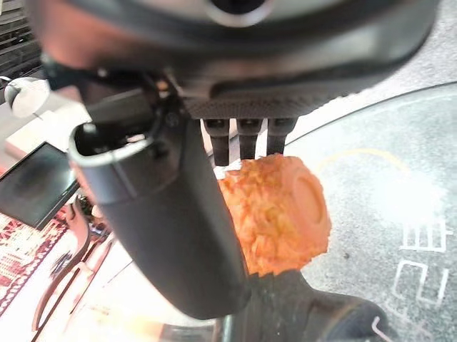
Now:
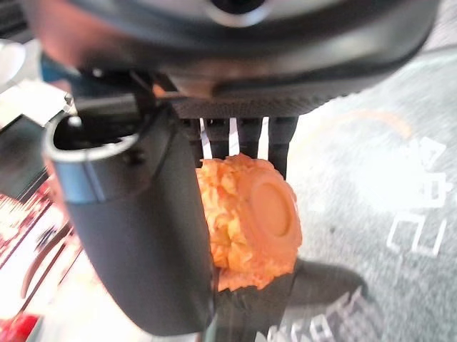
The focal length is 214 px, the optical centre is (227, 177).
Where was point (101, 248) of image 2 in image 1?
on the gripper
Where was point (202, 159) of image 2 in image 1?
hidden
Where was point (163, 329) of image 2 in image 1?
on the gripper
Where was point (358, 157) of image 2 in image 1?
[368, 178]
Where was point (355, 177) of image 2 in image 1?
[368, 199]
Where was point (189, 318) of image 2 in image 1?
on the gripper
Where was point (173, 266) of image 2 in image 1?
on the gripper
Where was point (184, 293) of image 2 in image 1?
on the gripper
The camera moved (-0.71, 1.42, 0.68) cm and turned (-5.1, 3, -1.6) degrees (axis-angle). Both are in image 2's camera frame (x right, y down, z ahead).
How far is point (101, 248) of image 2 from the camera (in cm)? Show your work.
In image 1: it moves with the camera, so can't triangulate
Depth ≈ 5.5 cm
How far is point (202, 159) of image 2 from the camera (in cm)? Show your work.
In image 1: hidden, so can't triangulate
Depth ≈ 12.9 cm
